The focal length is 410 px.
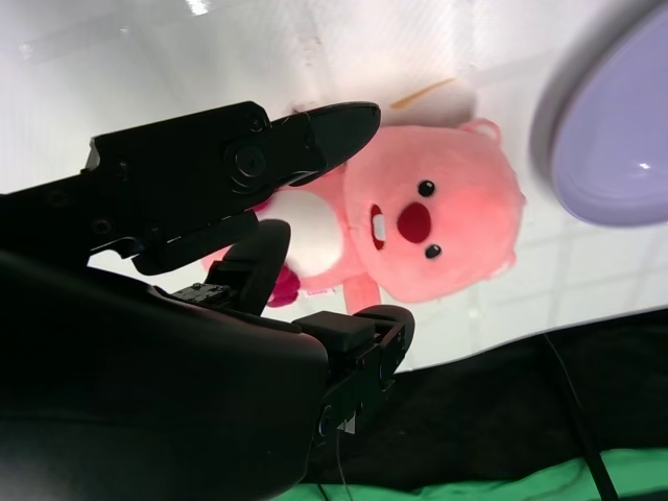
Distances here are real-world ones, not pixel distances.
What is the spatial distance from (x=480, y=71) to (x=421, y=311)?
0.824 ft

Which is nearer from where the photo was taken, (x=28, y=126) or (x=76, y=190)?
(x=76, y=190)

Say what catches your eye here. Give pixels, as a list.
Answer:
- doll (419,208)

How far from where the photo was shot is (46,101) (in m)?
0.250

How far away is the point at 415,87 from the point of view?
0.860 feet

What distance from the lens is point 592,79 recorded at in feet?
0.859

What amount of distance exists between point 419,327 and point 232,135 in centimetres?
40.3

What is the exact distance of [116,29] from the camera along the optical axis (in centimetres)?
22.5

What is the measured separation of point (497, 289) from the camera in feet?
1.373

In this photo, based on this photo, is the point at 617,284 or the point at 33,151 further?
the point at 617,284

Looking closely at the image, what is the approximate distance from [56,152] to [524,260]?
392 millimetres

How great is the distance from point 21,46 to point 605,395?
88.0cm

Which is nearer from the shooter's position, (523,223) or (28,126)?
(28,126)

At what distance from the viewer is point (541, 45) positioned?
0.248 meters

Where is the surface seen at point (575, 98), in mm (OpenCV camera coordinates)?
(159, -103, 271)

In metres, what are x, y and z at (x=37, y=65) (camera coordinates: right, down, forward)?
(-0.173, -0.109, 0.235)

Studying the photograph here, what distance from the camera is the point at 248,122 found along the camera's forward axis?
8.9cm

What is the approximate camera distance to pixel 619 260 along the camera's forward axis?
0.399 meters
